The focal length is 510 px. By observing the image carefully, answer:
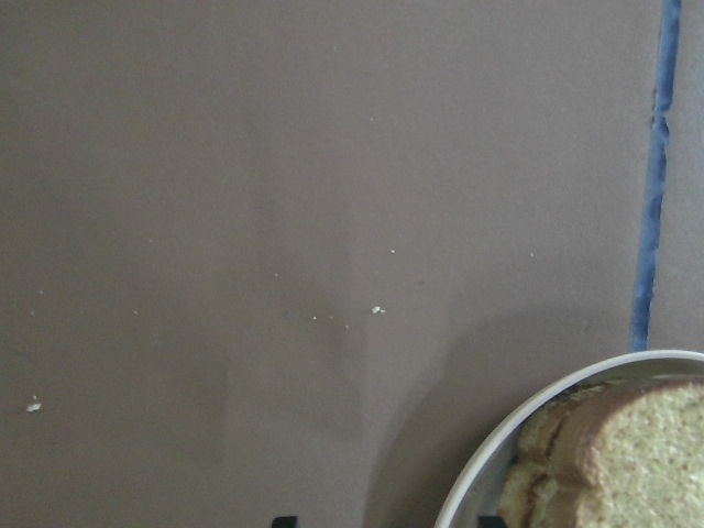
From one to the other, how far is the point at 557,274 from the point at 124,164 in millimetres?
178

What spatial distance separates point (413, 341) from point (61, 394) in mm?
131

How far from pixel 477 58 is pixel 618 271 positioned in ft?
0.366

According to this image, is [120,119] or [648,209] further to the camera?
[648,209]

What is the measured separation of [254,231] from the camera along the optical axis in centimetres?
19.3

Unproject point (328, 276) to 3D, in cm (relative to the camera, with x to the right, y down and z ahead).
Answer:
(-0.9, 0.4, 19.9)

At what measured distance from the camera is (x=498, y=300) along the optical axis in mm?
215

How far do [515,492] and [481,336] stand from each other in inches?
2.36

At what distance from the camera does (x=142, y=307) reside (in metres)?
0.185

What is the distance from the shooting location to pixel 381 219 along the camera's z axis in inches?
8.01

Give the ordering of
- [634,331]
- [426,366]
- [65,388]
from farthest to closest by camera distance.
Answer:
[634,331], [426,366], [65,388]

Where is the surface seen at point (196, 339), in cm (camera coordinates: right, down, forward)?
(-5.8, 2.7, 18.9)

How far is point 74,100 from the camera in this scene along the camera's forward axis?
0.178 m

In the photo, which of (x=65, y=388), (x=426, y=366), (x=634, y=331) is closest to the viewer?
(x=65, y=388)

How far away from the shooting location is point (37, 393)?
0.583 ft

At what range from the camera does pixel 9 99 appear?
0.174 meters

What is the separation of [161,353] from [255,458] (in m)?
0.053

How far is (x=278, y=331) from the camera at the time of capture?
195 mm

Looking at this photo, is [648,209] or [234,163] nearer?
[234,163]

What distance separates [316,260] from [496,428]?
0.336 feet

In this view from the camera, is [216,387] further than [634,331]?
No

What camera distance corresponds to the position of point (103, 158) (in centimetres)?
18.1

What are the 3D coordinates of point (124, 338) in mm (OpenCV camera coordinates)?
(-82, 26, 184)
